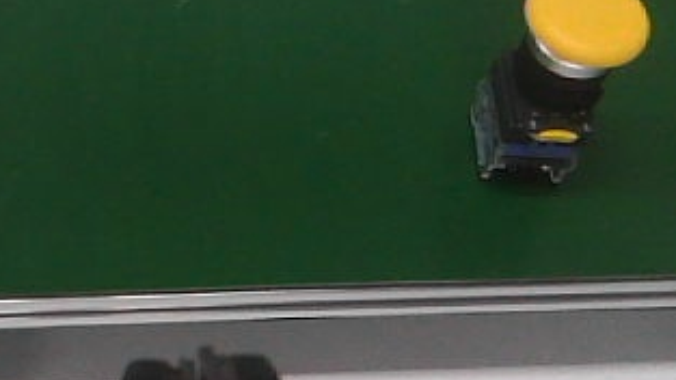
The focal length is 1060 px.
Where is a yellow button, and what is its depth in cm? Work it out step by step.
Pixel: (586, 16)
Edges: (525, 19), (649, 19)
Span in pixels = 649 - 525 = 124 px
Physical span ≈ 3.7 cm
Distance = focal length × physical span / span in pixels = 1060 × 3.7 / 124 = 31.6 cm
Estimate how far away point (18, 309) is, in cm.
34.6
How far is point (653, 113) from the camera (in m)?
0.402
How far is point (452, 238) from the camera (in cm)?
36.5
